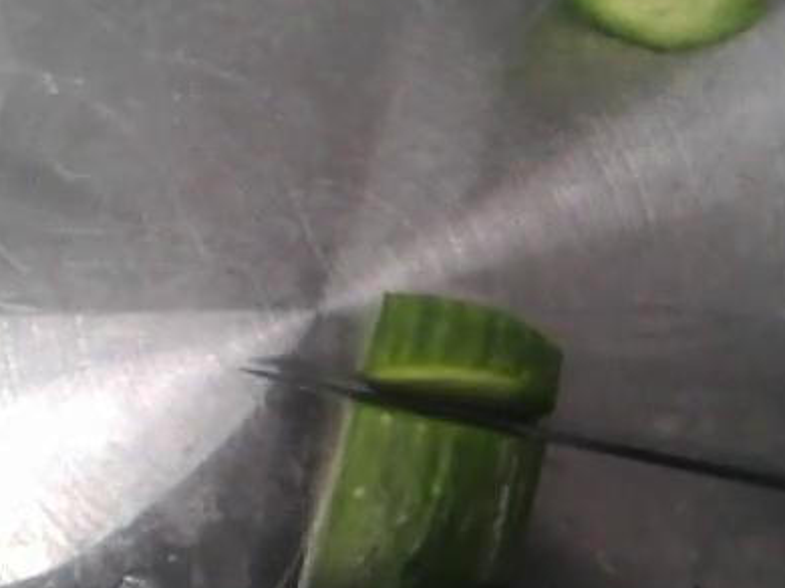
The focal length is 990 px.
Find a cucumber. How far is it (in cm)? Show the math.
Position in the image: (669, 9)
Edges: (574, 9), (763, 9)
Size in pixels = 763 - 574 = 189 px
Physical size ≈ 2.3 cm
Distance from the camera = focal length × physical size / size in pixels = 990 × 2.3 / 189 = 12.0 cm
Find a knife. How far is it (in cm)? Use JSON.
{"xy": [288, 371], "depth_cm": 13.1}
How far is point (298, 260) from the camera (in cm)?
13.0
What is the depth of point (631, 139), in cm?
13.2
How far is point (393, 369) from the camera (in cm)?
11.0
